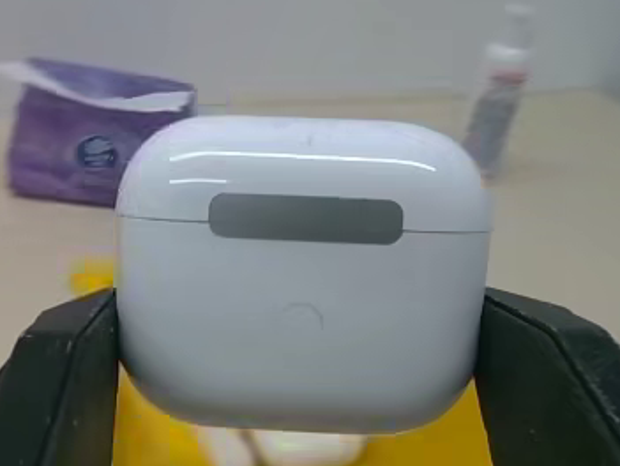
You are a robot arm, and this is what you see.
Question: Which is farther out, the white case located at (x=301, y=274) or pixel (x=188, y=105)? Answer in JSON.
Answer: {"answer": "pixel (x=188, y=105)"}

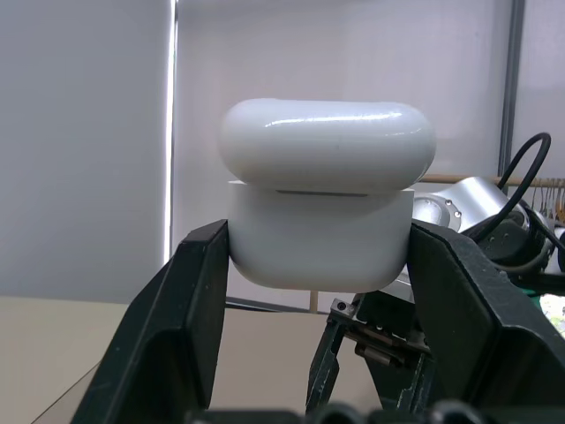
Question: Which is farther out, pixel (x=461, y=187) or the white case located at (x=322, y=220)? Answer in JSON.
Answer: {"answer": "pixel (x=461, y=187)"}

